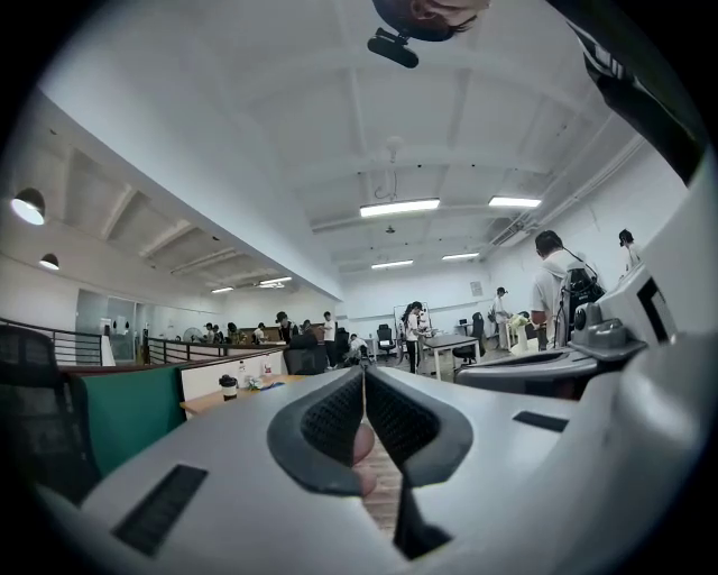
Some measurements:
If I'm looking through this camera, how far away is the point at <239, 301>? I need it in meters. No need to be exact.
5.3 m
Give me the depth of the point at <456, 339>. I need it in meters. No need to be exact.
2.6 m
Looking at this photo, would you say the point at <333, 321> is nearer to the camera than the point at <297, 236>? Answer yes or no.
no
Which is further into the scene, the point at <324, 249> or the point at <388, 171>?
the point at <324, 249>
How far does the camera sit from the point at <305, 315>? I need it in meters. No need to be exact.
5.3 m
Measure the straight-line distance from the point at <239, 301> to the point at <456, 339>. I need it in meters. No need to be exact.
6.5 m
Q: distance between the point at <297, 236> and the point at <305, 315>? I need it in meters. No need to be exact.
3.1 m
